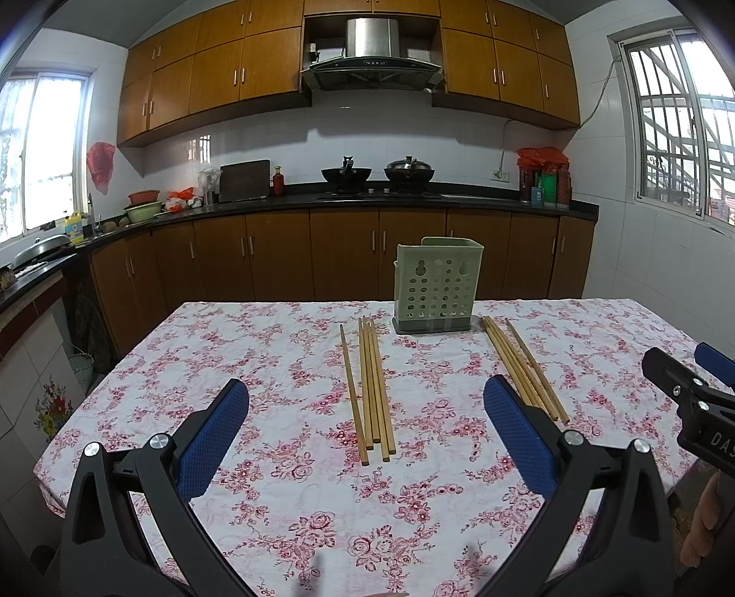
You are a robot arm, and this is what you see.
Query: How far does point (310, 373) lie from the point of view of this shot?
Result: Point (310, 373) sits about 14.1 in away.
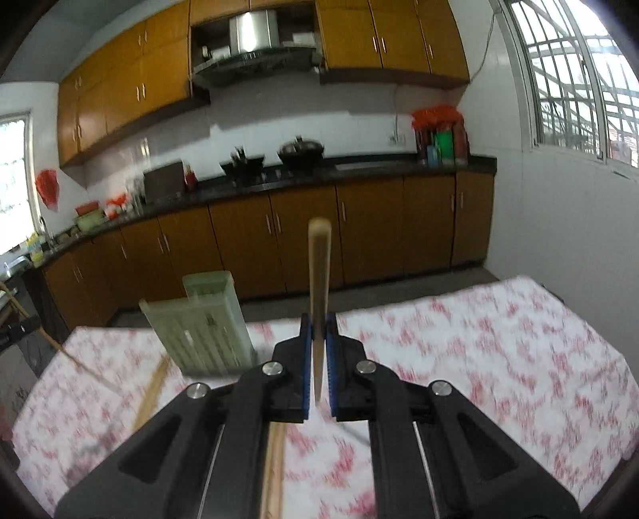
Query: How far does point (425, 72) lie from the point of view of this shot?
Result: Point (425, 72) sits about 48.9 in away.
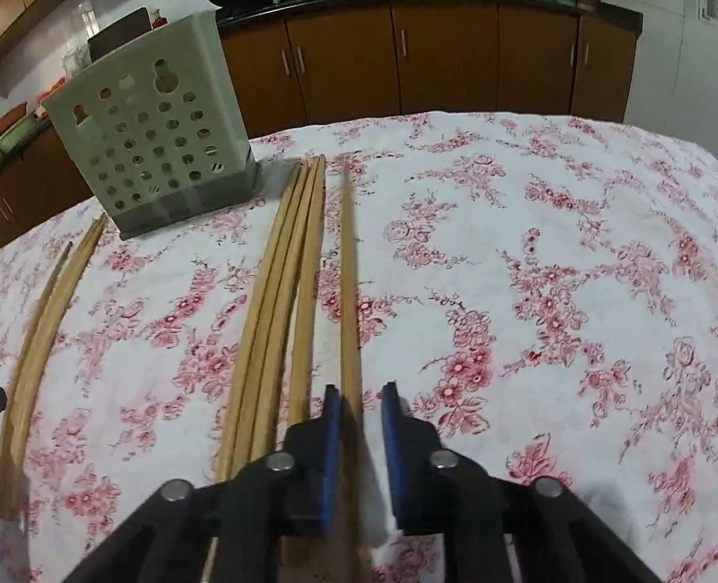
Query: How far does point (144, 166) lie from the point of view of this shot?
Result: Point (144, 166) sits about 7.9 in away.
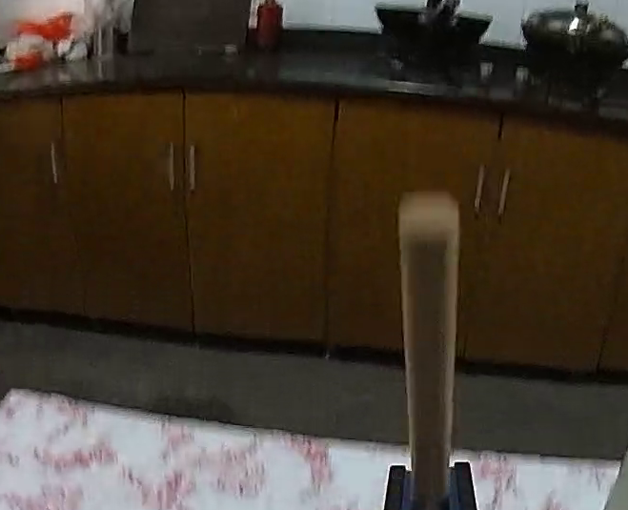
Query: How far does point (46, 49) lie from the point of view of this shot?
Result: Point (46, 49) sits about 73.8 in away.
